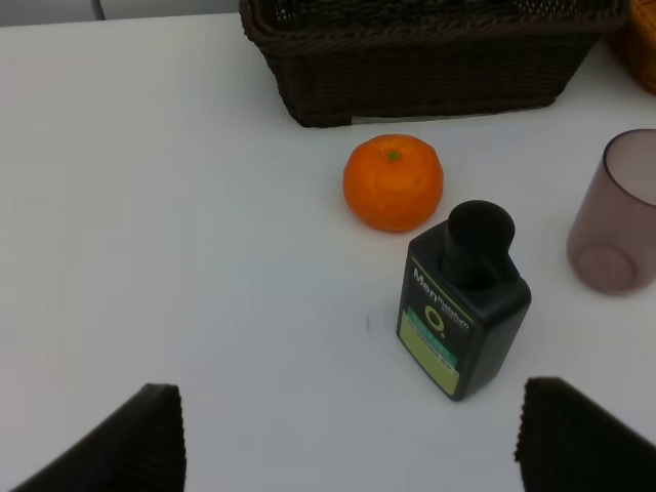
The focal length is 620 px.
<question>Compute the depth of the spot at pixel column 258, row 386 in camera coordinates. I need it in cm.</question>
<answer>approximately 39.1 cm</answer>
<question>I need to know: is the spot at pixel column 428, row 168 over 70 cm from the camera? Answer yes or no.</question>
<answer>no</answer>
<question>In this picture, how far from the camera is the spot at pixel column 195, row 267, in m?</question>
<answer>approximately 0.446 m</answer>
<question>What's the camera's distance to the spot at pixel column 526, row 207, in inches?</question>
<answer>approximately 19.0 in</answer>
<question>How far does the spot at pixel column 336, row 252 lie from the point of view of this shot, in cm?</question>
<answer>approximately 45.5 cm</answer>
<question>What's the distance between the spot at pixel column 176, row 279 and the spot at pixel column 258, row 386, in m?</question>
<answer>approximately 0.103 m</answer>
